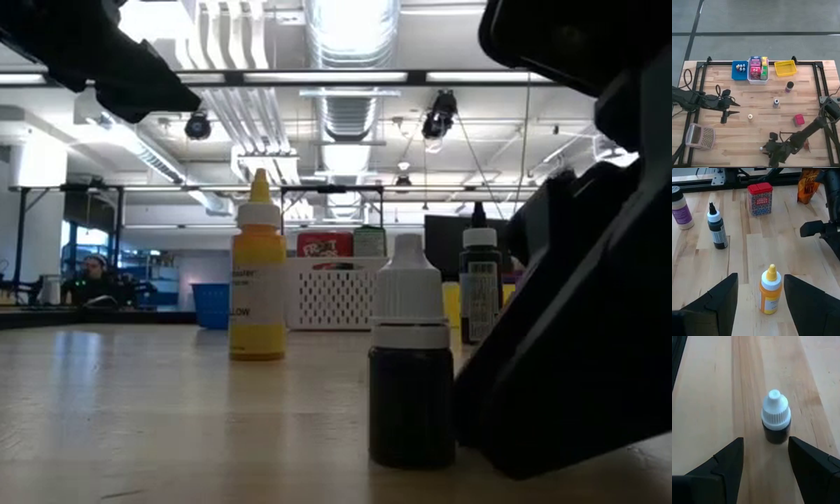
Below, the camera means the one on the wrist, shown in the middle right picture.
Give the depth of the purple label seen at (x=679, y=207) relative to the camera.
Around 38.5 cm.

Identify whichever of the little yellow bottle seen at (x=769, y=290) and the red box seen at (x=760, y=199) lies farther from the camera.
The red box is the more distant one.

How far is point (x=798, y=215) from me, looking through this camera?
Its depth is about 47.2 cm.

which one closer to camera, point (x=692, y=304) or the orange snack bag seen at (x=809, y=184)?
Going with point (x=692, y=304).

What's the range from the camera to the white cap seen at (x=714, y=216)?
Approximately 31.5 cm.

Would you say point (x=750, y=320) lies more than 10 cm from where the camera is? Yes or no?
Yes

